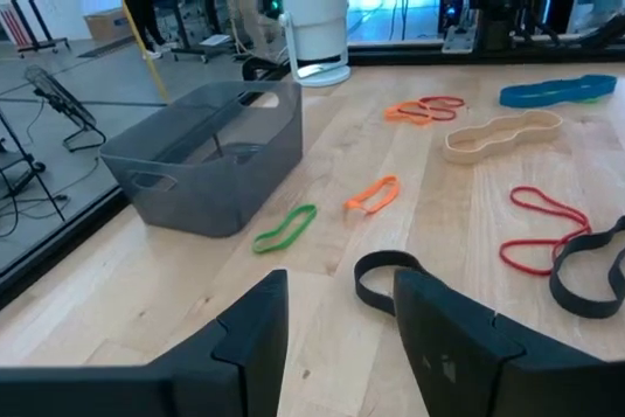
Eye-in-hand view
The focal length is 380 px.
> Question for the scene: gripper goes 0.36 m ahead in its facing direction — is the dark grey bin located at (189, 180) still beyond it?
[A] No
[B] Yes
A
> Is the dark grey bin located at (189, 180) right of the gripper or left of it?
[A] left
[B] right
A
